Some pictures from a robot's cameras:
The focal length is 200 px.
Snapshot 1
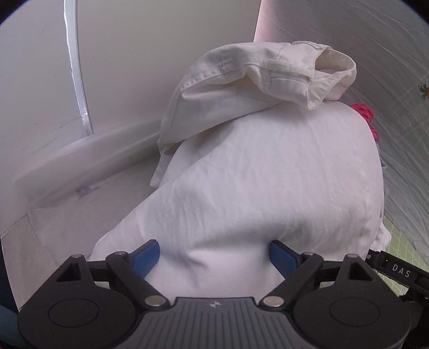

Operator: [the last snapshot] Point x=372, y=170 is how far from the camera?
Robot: about 16.9 centimetres
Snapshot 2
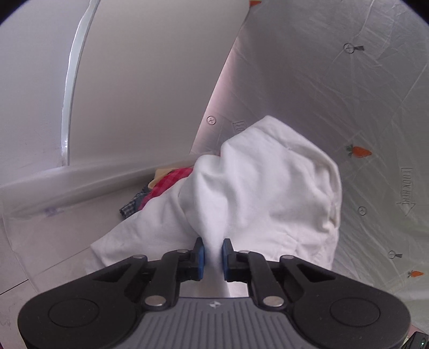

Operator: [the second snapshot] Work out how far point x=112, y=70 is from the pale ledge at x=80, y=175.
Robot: about 22.9 centimetres
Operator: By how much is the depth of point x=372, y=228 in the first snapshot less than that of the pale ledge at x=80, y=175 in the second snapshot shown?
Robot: 21.1 centimetres
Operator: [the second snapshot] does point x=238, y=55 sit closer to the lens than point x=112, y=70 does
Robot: no
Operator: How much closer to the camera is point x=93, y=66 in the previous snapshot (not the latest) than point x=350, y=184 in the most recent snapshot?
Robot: 22.2 centimetres
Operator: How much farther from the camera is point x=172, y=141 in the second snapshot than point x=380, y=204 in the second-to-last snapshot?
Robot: 38.8 centimetres
